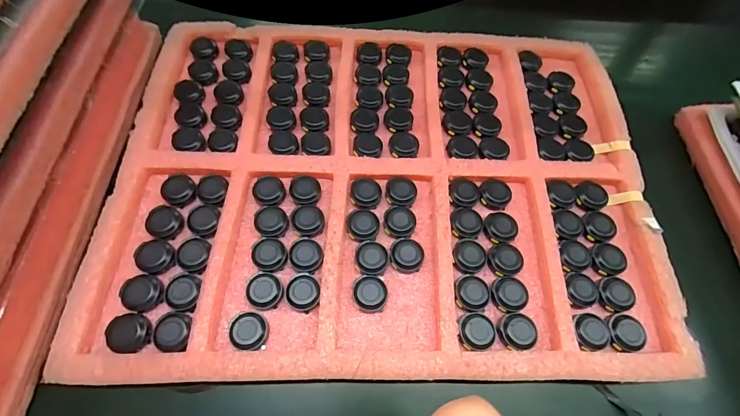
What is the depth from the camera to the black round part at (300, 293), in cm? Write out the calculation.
Edges: (304, 274), (304, 313)
Physical size across the view ≈ 3.2 cm
Size in pixels = 313 − 274 = 39 px
Focal length ≈ 360 px
Depth = focal length × physical size / size in pixels = 360 × 3.2 / 39 = 29.5 cm
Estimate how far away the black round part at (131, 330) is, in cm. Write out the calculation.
Edges: (104, 331), (151, 331)
Physical size across the view ≈ 3.6 cm
Size in pixels = 151 − 104 = 47 px
Depth = focal length × physical size / size in pixels = 360 × 3.6 / 47 = 27.6 cm
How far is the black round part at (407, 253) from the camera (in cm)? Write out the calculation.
Edges: (390, 255), (424, 255)
Physical size across the view ≈ 3.0 cm
Size in pixels = 424 − 390 = 34 px
Depth = focal length × physical size / size in pixels = 360 × 3.0 / 34 = 31.8 cm
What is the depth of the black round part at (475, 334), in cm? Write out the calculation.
Edges: (477, 312), (477, 351)
Physical size across the view ≈ 3.1 cm
Size in pixels = 351 − 312 = 39 px
Depth = focal length × physical size / size in pixels = 360 × 3.1 / 39 = 28.6 cm
